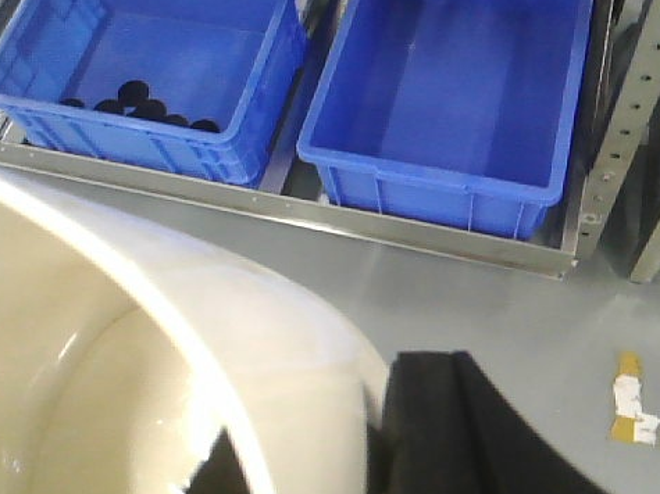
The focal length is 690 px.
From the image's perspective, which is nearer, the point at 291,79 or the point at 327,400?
the point at 327,400

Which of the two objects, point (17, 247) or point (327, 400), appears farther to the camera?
point (17, 247)

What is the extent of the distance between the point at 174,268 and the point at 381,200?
938 mm

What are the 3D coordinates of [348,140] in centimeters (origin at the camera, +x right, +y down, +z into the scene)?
(3.0, -17.5, 112.0)

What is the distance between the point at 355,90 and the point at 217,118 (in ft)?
0.76

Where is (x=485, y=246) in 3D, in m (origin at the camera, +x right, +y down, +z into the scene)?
(0.243, -0.001, 1.067)

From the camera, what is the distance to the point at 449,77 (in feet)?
3.74

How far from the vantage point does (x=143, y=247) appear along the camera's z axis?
0.10m

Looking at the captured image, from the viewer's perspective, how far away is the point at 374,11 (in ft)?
3.76

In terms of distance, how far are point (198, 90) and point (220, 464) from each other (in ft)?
3.68

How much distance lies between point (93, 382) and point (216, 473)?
11.2cm

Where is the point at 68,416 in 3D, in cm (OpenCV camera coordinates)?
(-6.8, 4.4, 18.7)

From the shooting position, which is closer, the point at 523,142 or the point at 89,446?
the point at 89,446

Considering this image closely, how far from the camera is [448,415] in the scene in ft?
0.31

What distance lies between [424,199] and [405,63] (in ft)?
0.97

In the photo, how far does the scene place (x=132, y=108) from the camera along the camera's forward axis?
1175 mm

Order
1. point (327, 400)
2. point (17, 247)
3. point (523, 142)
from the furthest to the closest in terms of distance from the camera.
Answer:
point (523, 142) > point (17, 247) > point (327, 400)

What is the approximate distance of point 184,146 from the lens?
1034mm

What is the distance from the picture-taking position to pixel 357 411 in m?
0.11

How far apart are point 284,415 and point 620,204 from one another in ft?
4.03

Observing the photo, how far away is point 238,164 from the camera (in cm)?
105.3

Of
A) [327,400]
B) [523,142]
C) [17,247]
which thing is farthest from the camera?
[523,142]

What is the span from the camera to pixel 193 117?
1.15 meters
